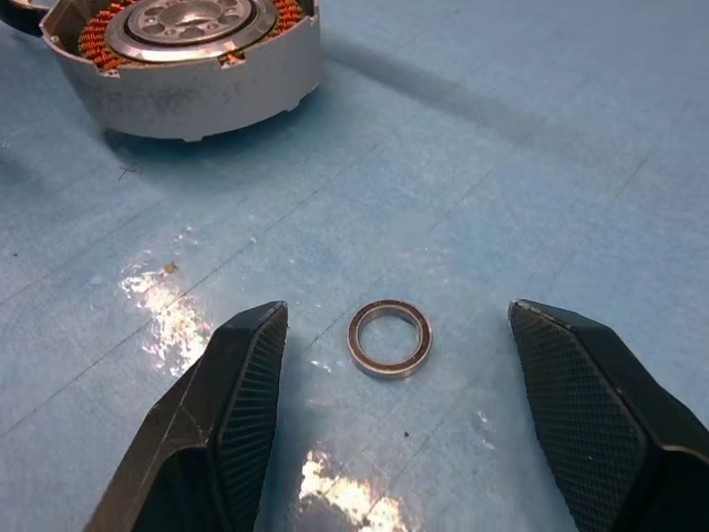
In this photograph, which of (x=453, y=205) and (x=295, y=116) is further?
(x=295, y=116)

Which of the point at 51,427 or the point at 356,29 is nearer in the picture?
the point at 51,427

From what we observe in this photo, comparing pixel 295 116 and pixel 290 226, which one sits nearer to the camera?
pixel 290 226

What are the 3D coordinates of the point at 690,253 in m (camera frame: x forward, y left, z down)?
(0.124, -0.097, -0.004)

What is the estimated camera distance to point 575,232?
0.13m

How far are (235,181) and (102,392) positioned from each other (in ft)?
0.25

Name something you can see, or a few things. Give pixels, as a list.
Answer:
- small metal ring (389, 337)

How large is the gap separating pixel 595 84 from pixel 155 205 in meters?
0.17

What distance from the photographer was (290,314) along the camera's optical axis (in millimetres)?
117

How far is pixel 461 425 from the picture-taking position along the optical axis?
98mm

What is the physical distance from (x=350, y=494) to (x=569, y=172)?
0.12 m

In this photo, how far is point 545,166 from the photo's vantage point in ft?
0.48

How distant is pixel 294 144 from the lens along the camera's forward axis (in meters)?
0.16

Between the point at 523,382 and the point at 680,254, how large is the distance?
0.07 meters

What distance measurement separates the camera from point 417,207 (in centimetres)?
13.8

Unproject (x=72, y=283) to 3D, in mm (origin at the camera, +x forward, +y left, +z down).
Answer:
(126, 81, 5)

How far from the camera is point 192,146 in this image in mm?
161

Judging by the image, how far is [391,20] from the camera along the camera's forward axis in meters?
0.21
